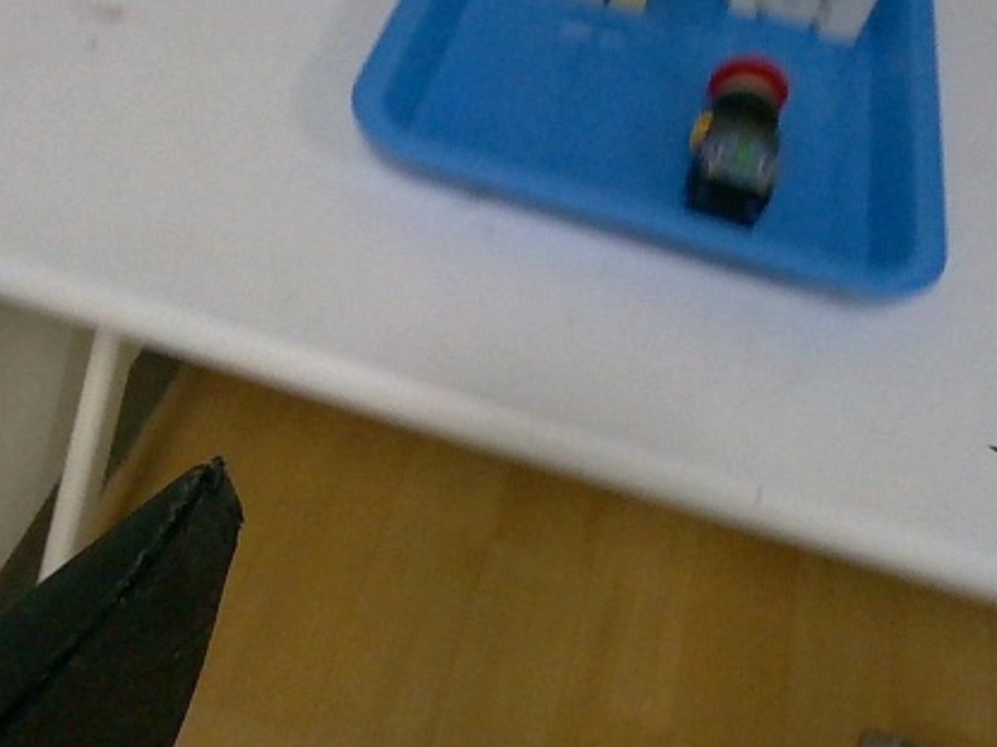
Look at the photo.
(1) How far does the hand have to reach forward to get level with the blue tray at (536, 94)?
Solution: About 369 millimeters.
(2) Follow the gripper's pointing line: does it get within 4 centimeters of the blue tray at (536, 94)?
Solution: No.
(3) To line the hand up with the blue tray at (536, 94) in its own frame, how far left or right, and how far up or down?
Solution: 2 millimeters left, 90 millimeters down.
